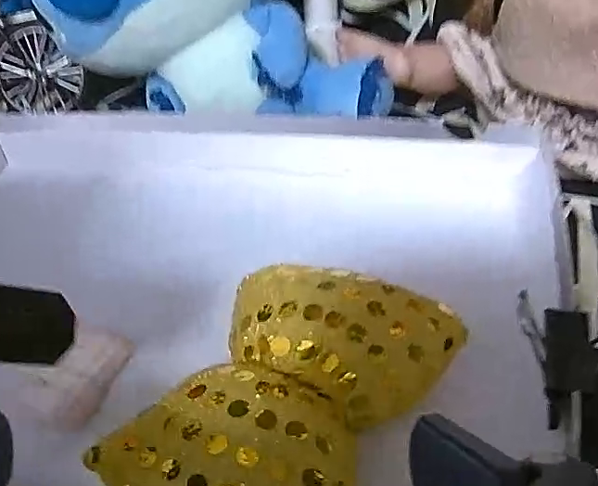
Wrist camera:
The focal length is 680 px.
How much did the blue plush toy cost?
Can't tell from the photo.
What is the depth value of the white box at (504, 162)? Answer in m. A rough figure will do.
0.30
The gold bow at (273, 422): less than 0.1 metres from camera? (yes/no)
No.
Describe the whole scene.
A shiny gold bow covered in round sequins sits in a white box, with a pale pinkish object to its left. Dark gripper parts show at the edges of the view. Beyond the box are a blue plush toy and a clutter of other items, including a spoked wheel.
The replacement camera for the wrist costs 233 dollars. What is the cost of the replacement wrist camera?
The replacement wrist camera costs 233 dollars.
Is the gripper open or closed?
The gripper is open, with its jaws spread apart.
